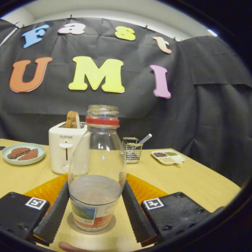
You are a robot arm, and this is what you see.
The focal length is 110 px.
Q: Which one's further back, the toaster at column 65, row 147 or the bottle at column 96, row 168? Format: JSON
A: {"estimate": "toaster"}
Q: The toaster at column 65, row 147 and the bottle at column 96, row 168: distance? Give it in centimeters. Format: JSON
A: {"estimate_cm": 21.6}
Q: The surface at column 192, row 147 closer than the surface at column 158, row 97? Format: JSON
A: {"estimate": false}
Q: what depth is the surface at column 146, row 118 at
Give it in centimeters. Format: JSON
A: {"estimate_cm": 73.5}
Q: Please determine whether the surface at column 14, row 117 is closer to the camera than the surface at column 159, row 81. Format: JSON
A: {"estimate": true}
Q: Find the distance between the surface at column 6, row 165 and the surface at column 146, row 118. Give it in centimeters. Format: JSON
A: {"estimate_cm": 78.3}
Q: Give me the direct distance from the surface at column 192, row 147 to the surface at column 158, row 97. Give it in centimeters. Format: JSON
A: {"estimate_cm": 60.8}
